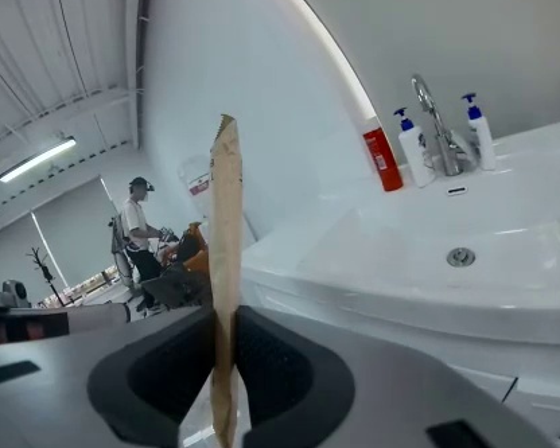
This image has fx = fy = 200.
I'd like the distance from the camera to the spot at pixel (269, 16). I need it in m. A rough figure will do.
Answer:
0.6 m
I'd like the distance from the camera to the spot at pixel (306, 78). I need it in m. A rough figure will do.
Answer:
0.7 m
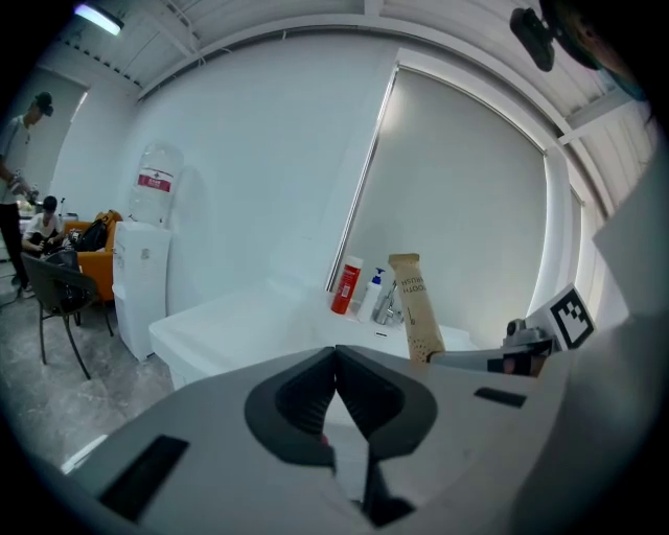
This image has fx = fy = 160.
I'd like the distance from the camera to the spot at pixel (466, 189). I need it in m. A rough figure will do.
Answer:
0.7 m
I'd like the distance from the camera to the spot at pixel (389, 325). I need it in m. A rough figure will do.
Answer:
0.6 m
